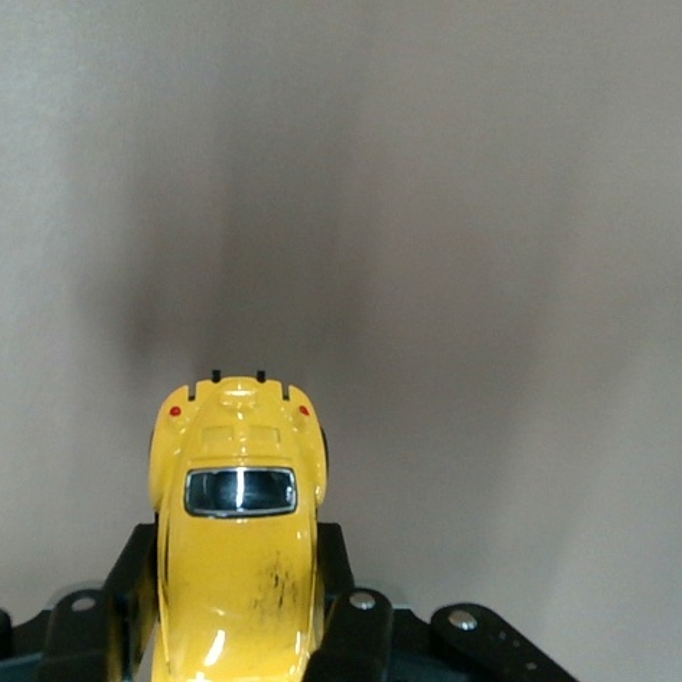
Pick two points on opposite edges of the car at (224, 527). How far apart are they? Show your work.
Physical size ≈ 3.8 cm
Endpoints: (157, 527), (316, 527)
Size in the image = 316 - 157 = 159 px
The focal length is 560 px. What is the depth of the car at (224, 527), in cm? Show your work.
Distance = focal length · physical size / size in the image = 560 · 3.8 / 159 = 13.4 cm
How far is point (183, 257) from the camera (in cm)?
23.8
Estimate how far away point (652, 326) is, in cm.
31.1
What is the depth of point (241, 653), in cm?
12.3
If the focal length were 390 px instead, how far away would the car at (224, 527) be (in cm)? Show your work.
Distance = focal length · physical size / size in the image = 390 · 3.8 / 159 = 9.3 cm
